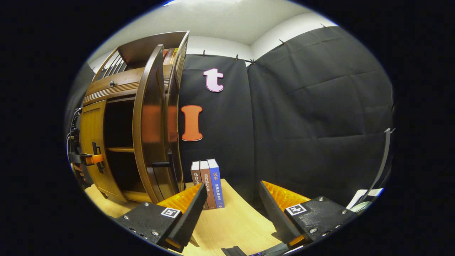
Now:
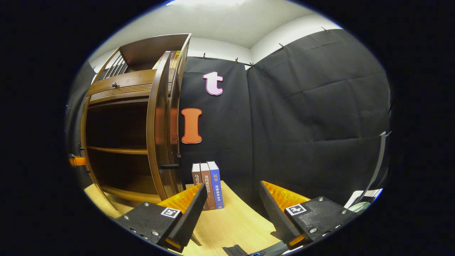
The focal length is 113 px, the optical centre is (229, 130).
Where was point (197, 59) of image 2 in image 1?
[197, 57]
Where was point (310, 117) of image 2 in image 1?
[313, 113]
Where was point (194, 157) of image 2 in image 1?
[194, 155]
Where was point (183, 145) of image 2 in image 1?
[184, 142]
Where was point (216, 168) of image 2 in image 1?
[216, 166]
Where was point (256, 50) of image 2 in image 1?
[256, 47]
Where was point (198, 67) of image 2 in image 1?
[198, 64]
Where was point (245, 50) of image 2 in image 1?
[245, 47]
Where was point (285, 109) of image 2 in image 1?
[287, 105]
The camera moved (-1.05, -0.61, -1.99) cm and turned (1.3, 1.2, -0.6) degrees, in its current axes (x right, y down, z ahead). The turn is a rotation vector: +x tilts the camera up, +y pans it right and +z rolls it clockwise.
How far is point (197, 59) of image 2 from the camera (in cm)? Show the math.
Same point in image 1: (197, 57)
Lens distortion: too large to triangulate
Depth ≈ 101.1 cm
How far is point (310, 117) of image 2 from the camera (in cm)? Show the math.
Same point in image 1: (313, 113)
Lens distortion: too large to triangulate
Depth ≈ 61.9 cm
